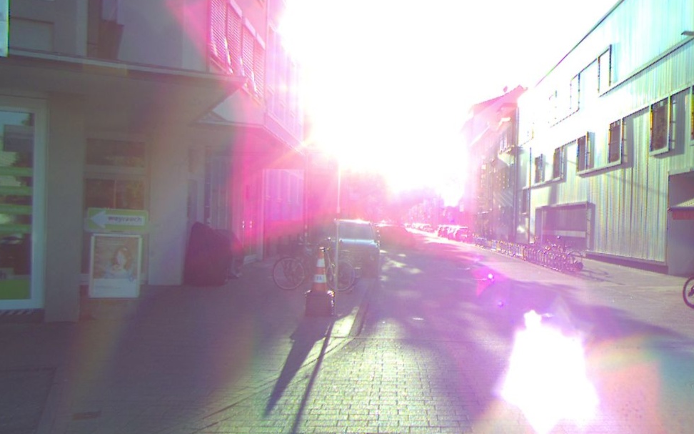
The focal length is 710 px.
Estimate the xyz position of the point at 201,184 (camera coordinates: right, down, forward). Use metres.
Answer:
(-3.24, -0.70, 16.92)

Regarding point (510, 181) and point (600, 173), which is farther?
point (510, 181)

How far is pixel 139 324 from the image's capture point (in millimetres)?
10198

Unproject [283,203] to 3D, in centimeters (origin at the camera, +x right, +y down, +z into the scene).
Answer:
(-246, -52, 2968)

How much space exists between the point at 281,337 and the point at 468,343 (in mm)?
2484

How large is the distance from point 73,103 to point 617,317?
31.3 ft

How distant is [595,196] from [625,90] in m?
6.12

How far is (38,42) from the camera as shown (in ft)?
34.2

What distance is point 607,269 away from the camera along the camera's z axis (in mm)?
26645

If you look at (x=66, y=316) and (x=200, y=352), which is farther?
(x=66, y=316)

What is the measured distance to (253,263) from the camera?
72.6 feet

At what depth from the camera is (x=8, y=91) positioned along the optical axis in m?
10.3

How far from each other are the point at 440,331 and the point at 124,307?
4.61 meters

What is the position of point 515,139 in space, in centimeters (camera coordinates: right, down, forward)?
(1484, -661, 6098)

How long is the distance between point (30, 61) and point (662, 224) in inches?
903

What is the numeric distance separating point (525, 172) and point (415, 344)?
47.2m

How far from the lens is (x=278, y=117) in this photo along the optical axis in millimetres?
27120

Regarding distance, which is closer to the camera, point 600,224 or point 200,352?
point 200,352

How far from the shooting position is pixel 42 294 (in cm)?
1041

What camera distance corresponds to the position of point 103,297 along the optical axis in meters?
10.8

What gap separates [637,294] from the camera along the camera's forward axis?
17.3m

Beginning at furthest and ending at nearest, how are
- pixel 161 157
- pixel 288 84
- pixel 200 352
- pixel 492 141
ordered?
pixel 492 141, pixel 288 84, pixel 161 157, pixel 200 352

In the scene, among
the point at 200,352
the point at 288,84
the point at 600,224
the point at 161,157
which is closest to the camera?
the point at 200,352
